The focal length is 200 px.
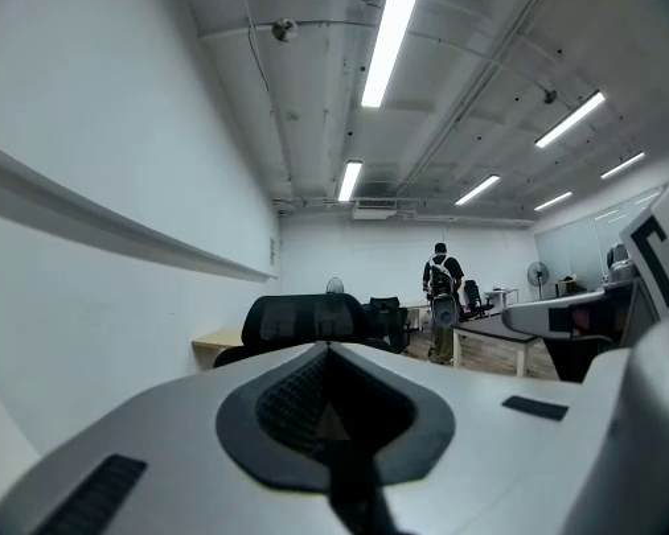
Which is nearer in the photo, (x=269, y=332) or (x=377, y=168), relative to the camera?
(x=269, y=332)

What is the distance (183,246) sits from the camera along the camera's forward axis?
46.91 inches

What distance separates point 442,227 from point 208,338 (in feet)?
17.340

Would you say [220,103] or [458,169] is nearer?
[220,103]

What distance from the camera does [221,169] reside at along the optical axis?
1.599 meters

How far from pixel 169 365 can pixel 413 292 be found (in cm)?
448.4

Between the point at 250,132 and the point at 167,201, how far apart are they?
170.0 cm

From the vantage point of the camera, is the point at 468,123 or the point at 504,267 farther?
the point at 504,267

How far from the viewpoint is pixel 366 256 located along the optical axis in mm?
4490

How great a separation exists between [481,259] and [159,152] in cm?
631.8

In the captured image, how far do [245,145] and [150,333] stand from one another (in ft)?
7.651

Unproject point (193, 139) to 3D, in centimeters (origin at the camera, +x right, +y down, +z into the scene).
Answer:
(-104.8, -93.9, 110.2)

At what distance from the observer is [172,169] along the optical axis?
3.102ft

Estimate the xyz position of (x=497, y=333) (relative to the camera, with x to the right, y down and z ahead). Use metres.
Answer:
(1.121, 0.476, 1.154)

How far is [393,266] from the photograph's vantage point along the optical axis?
14.826 ft

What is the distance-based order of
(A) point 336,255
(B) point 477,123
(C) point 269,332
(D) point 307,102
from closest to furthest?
1. (C) point 269,332
2. (D) point 307,102
3. (B) point 477,123
4. (A) point 336,255

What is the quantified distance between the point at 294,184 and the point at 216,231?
7.825 feet

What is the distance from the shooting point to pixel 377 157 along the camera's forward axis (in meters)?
3.127

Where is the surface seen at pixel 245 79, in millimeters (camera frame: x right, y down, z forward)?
(-856, -1812, 1338)

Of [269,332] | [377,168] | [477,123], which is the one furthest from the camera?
[377,168]

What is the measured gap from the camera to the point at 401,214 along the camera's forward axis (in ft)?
14.450

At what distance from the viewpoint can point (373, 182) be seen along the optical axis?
3953 mm

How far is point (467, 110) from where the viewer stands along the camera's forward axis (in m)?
1.920
